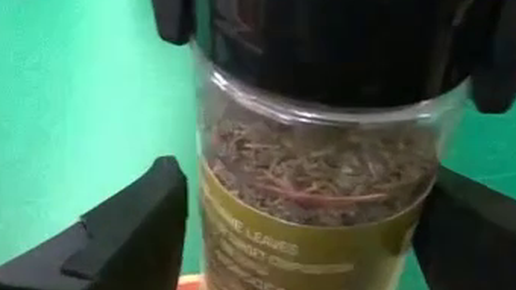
[request] Camera distance of the herb jar at (313, 145) (centimeters)? Just the number.
[reply] 6.6
